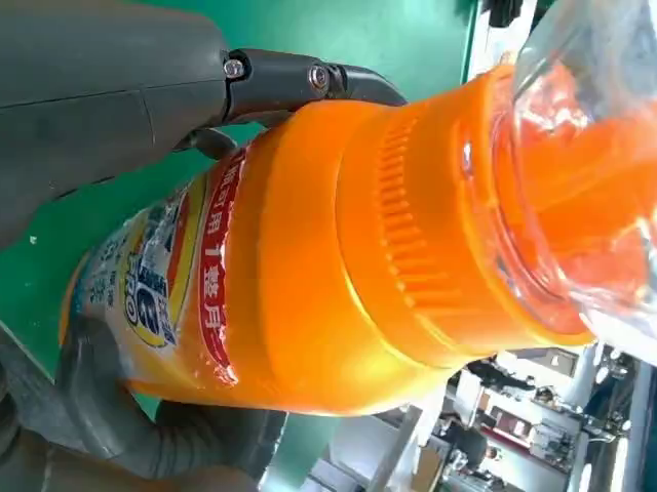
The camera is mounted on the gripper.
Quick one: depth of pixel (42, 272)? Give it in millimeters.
The depth is 247 millimeters.

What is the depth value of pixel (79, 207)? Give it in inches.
About 10.2 inches.

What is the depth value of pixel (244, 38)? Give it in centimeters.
Depth: 33.9 centimeters.

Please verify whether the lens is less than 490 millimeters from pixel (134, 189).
yes

